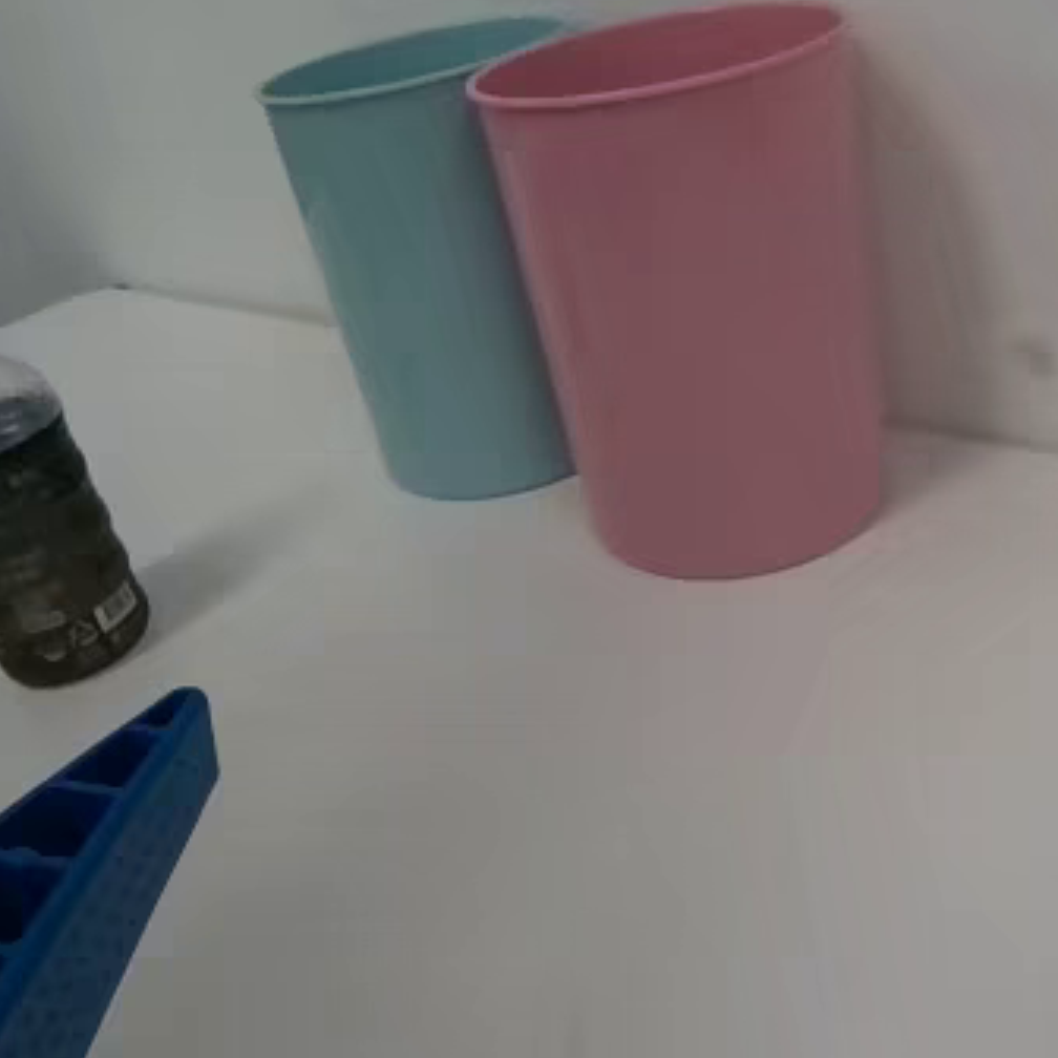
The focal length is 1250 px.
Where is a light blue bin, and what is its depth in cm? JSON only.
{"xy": [410, 262], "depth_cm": 58.6}
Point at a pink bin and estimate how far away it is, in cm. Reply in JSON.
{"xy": [694, 294], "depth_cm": 48.6}
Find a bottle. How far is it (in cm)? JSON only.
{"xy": [29, 530], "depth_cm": 52.8}
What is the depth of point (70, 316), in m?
1.047
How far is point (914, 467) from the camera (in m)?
0.613
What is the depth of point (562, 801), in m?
0.439
